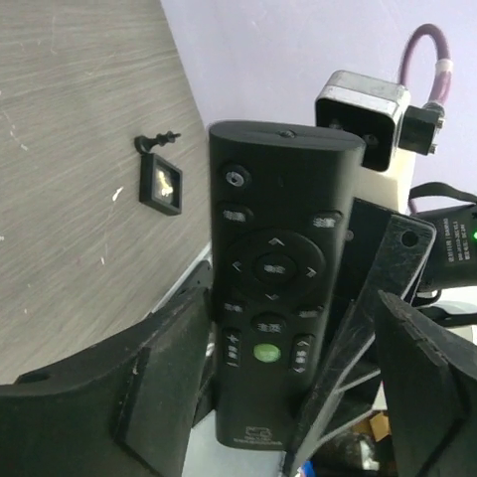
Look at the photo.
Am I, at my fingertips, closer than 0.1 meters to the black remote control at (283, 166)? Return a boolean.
true
